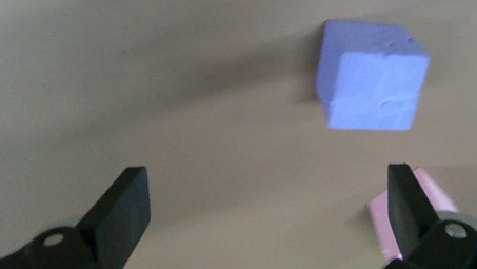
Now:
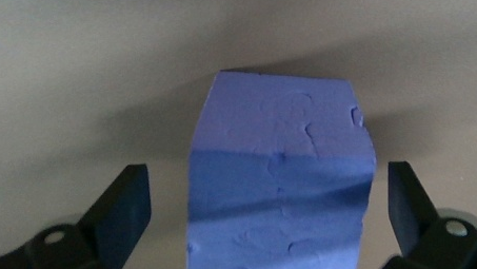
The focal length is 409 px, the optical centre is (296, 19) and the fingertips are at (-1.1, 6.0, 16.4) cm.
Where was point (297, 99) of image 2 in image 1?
[379, 33]
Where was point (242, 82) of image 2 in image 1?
[345, 26]
